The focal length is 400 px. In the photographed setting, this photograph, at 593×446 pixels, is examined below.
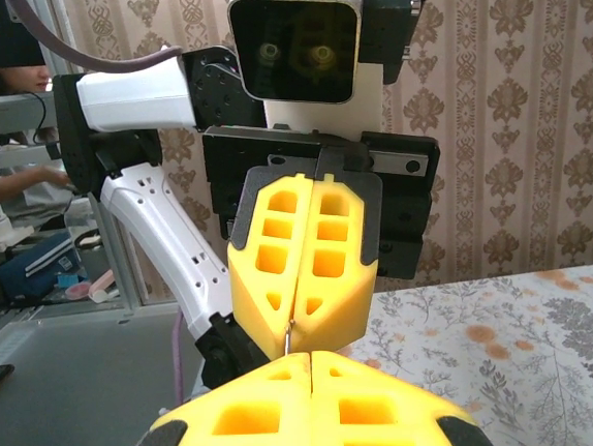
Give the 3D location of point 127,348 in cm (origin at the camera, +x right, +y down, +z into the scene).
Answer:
(-27.0, 20.0, 65.0)

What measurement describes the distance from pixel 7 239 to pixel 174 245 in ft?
3.196

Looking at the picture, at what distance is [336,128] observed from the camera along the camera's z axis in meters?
0.187

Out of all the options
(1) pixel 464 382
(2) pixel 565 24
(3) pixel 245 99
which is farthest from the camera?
(2) pixel 565 24

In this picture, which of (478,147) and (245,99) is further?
(478,147)

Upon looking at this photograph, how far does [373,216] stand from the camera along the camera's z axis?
143mm

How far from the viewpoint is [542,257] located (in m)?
0.763

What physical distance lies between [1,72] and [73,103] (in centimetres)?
50.6

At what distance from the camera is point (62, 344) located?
2.252 feet

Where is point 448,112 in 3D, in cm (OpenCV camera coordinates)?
(25.7, -18.6, 67.0)

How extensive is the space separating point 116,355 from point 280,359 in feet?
2.108

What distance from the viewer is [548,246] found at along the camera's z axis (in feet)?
2.482

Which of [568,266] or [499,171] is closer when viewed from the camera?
[499,171]

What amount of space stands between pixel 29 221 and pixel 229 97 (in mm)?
1298

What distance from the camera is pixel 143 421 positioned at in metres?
0.502

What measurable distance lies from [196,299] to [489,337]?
0.402 m

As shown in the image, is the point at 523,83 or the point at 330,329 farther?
the point at 523,83

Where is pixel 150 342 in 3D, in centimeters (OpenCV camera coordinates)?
(-23.6, 19.2, 65.7)

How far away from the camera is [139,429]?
488mm

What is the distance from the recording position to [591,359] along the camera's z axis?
489 millimetres

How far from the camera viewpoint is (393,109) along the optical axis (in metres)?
0.668

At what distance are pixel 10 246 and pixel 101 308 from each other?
0.552 meters

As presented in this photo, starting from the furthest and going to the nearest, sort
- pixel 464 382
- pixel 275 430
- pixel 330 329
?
1. pixel 464 382
2. pixel 330 329
3. pixel 275 430
